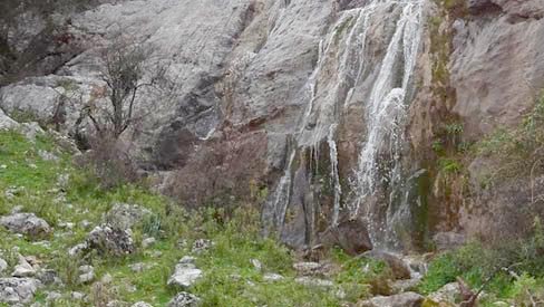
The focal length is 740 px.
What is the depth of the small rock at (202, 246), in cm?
1218.0
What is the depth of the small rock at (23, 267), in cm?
940.6
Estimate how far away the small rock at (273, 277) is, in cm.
1093.8
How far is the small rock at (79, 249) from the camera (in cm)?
1058.6
